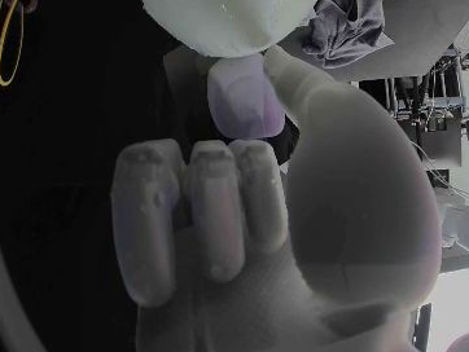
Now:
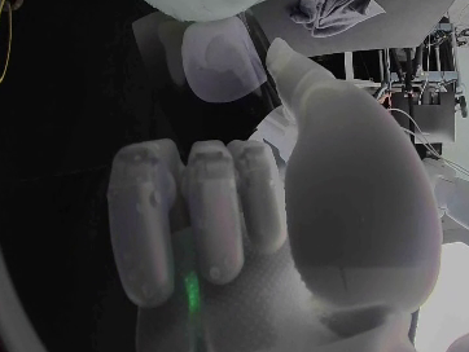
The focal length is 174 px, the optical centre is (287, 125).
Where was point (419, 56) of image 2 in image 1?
[425, 84]
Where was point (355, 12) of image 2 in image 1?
[365, 44]
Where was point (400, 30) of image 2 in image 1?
[408, 60]
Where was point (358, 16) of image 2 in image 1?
[367, 47]
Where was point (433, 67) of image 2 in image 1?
[438, 93]
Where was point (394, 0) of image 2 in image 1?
[403, 33]
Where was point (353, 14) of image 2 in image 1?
[362, 46]
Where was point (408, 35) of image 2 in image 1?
[415, 64]
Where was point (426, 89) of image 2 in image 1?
[433, 116]
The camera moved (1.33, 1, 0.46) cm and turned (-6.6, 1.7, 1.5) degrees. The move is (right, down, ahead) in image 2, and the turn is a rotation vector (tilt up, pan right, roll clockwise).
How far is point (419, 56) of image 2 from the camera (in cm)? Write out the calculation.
Match in image 1: (425, 84)
Lens distortion: too large to triangulate
Estimated depth: about 60.5 cm
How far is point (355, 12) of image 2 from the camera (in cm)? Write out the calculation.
Match in image 1: (365, 44)
Lens distortion: too large to triangulate
Estimated depth: about 36.7 cm
